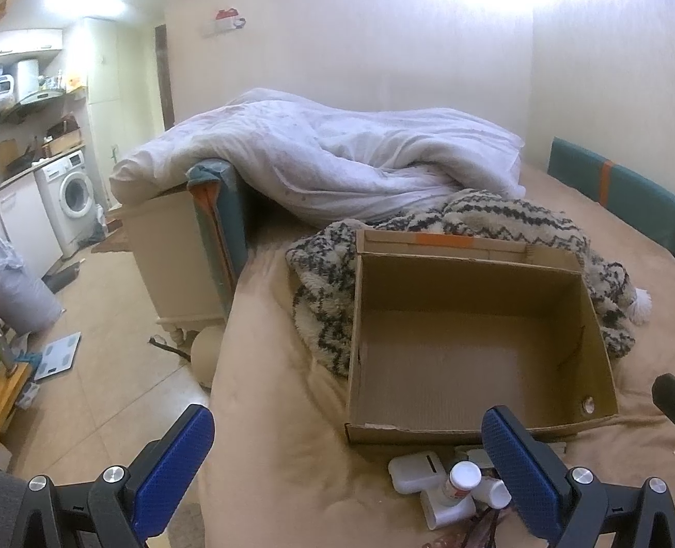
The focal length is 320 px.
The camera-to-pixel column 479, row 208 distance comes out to 0.57 m.
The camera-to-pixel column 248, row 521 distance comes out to 0.22 m.
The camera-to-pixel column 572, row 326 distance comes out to 0.32 m.
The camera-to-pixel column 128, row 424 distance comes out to 0.78 m.
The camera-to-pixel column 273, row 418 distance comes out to 0.33 m.
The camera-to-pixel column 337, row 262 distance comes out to 0.49 m.
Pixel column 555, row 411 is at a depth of 0.30 m.
